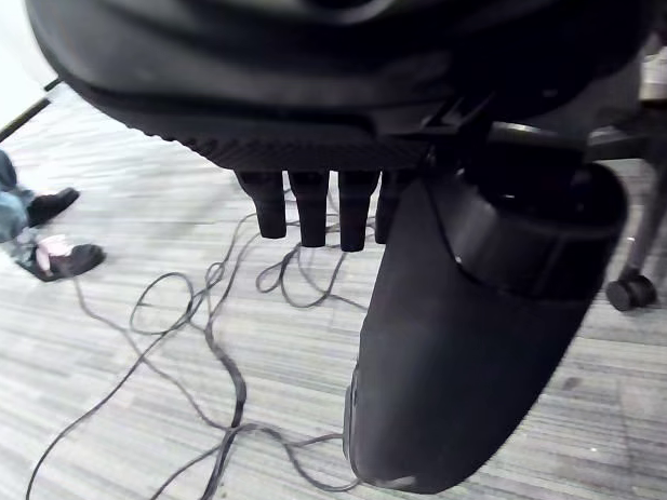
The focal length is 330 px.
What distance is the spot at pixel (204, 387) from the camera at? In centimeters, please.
The camera is 69.7 cm from the spot at pixel (204, 387).
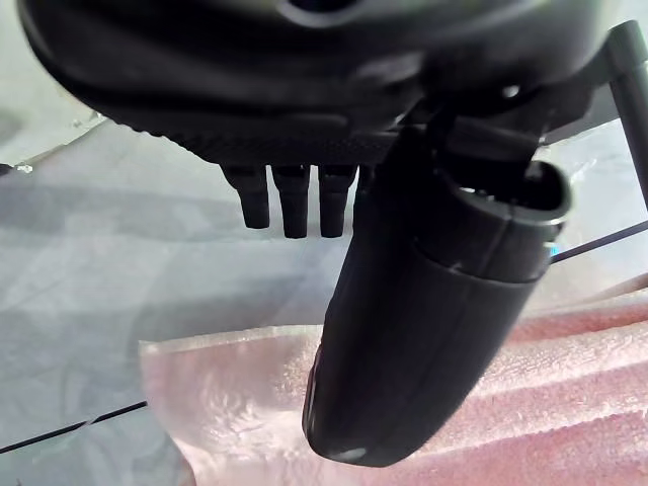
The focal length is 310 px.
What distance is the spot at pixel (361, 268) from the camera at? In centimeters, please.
The camera is 6.7 cm from the spot at pixel (361, 268).
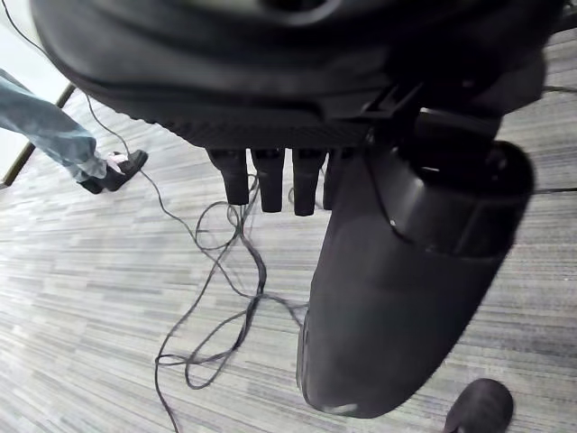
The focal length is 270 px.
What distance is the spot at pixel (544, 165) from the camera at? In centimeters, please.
The camera is 57.6 cm from the spot at pixel (544, 165).
